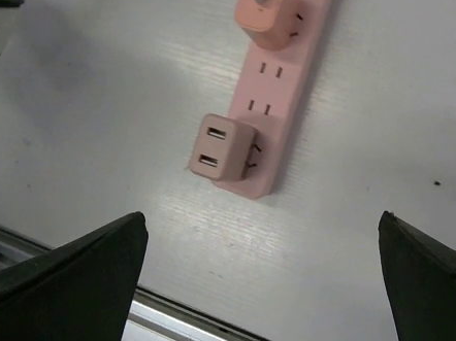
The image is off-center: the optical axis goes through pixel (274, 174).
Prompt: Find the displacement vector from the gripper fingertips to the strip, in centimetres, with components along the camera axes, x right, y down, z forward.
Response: [1.1, -9.7, 14.1]

